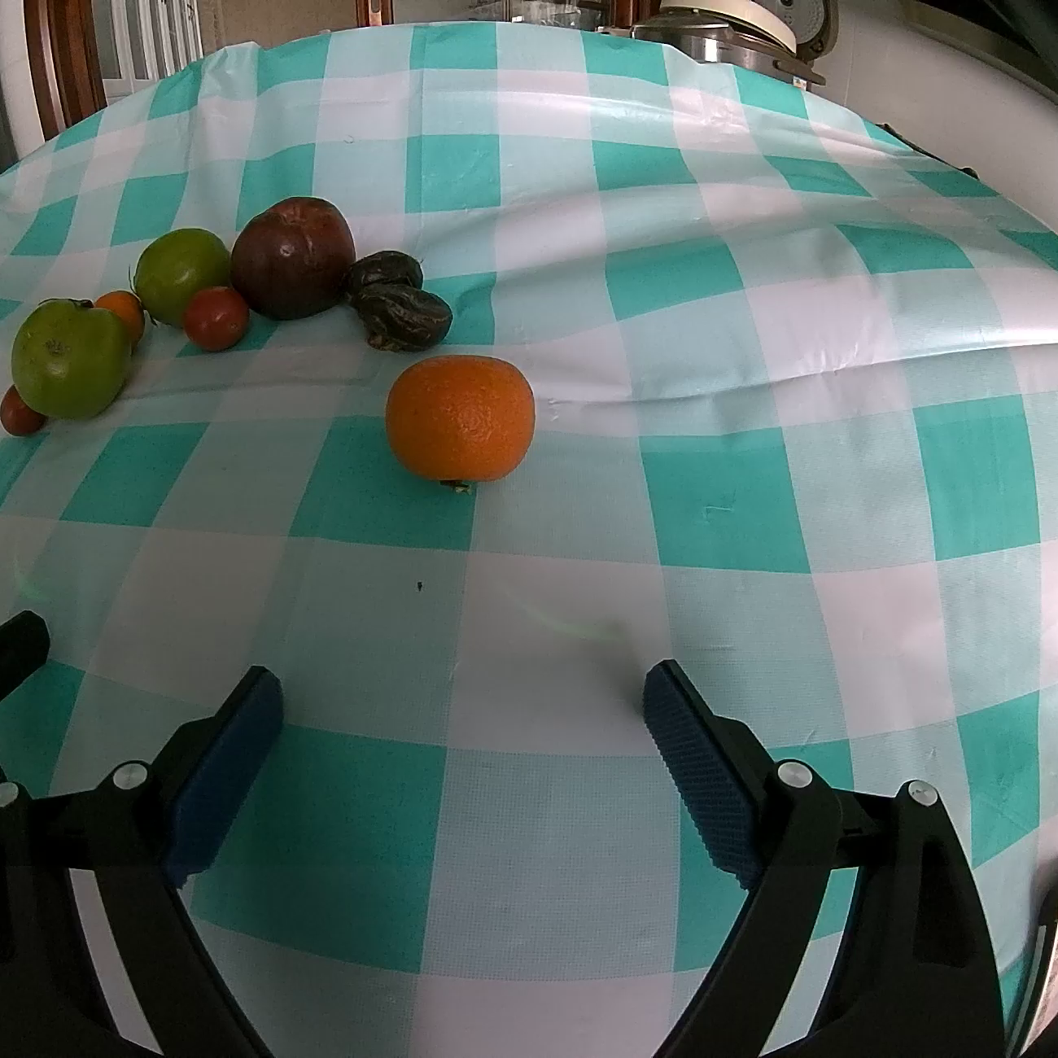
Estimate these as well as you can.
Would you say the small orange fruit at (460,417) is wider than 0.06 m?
No

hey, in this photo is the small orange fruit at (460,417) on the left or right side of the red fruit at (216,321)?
Right

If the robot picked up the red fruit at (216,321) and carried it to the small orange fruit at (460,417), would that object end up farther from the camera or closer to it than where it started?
Closer

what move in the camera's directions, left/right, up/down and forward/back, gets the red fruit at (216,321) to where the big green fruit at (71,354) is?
0.05 m left, then 0.02 m down, then 0.04 m back

